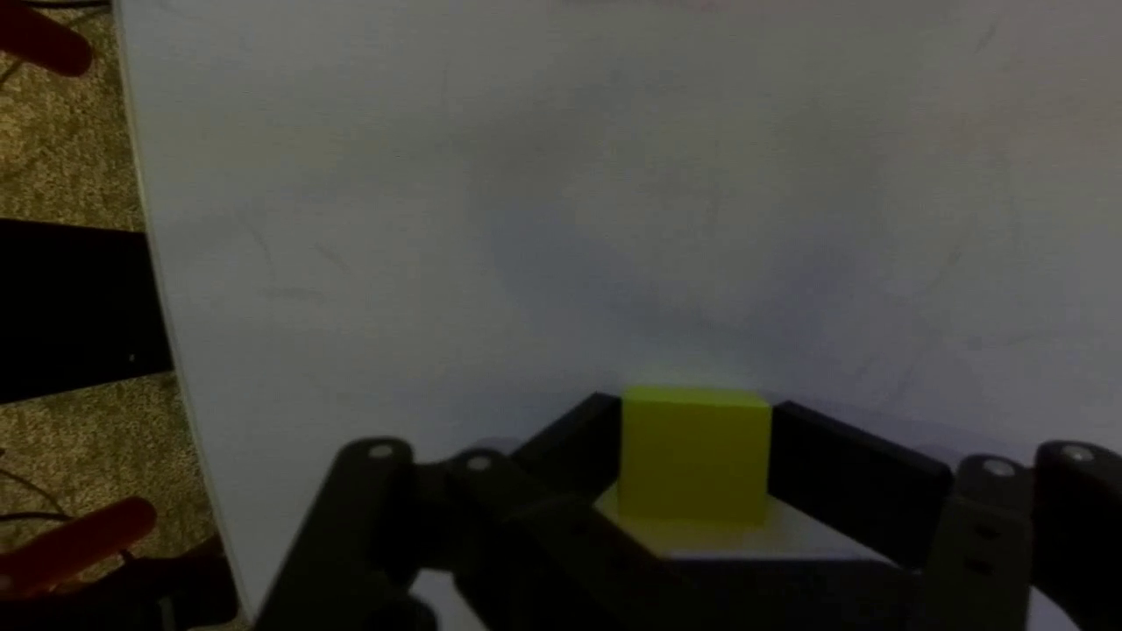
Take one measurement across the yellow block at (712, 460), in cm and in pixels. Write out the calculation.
Physical size ≈ 3.3 cm
Edge pixels: (620, 456), (769, 464)
Apparent size = √((769 − 620)² + (464 − 456)²) = 149 px
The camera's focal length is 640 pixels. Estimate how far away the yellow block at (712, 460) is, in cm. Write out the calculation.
Distance = focal length × physical size / apparent size = 640 × 3.3 / 149 = 14.2 cm
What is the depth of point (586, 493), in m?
0.149
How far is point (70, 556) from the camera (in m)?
0.267
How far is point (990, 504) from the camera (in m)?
0.101
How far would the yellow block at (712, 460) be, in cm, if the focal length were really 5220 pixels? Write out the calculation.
Distance = focal length × physical size / apparent size = 5220 × 3.3 / 149 = 115.6 cm
